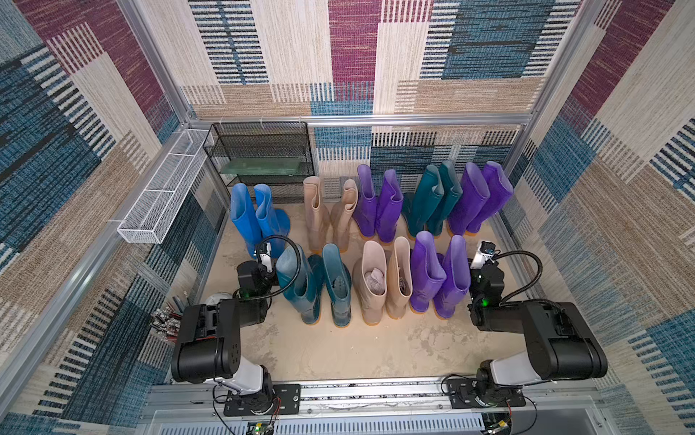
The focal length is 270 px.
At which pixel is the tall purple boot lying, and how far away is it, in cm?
(500, 188), 89.9 cm
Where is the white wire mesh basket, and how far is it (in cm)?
(156, 207), 74.2 cm
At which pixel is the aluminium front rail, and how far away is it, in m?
(409, 406), 0.739 m
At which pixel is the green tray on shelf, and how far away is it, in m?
(238, 166), 0.997 m
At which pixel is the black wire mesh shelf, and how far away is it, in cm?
(279, 156), 109.6 cm
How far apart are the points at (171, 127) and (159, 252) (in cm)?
40.2
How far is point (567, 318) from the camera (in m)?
0.485
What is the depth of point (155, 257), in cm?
79.9
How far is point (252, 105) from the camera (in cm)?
92.4
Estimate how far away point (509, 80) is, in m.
0.881
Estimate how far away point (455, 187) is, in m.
0.896
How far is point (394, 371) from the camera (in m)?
0.797
